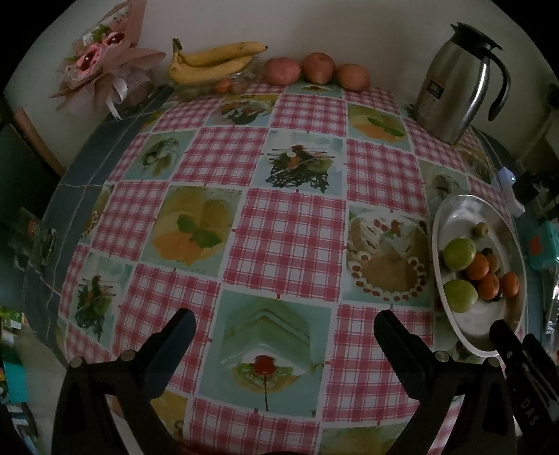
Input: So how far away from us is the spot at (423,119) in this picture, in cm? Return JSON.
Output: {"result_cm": 32.8}
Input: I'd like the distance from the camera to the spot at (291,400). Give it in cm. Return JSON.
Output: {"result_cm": 15.5}
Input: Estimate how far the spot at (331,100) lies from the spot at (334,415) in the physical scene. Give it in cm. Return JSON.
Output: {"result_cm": 48.3}
